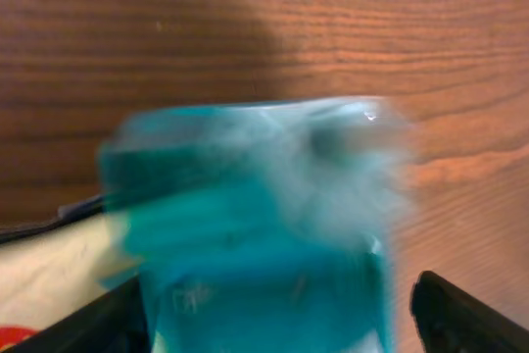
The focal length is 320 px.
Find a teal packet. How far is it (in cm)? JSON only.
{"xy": [262, 235], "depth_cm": 15.2}
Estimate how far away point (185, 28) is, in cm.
13.6
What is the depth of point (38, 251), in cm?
11.2
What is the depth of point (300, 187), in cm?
16.0
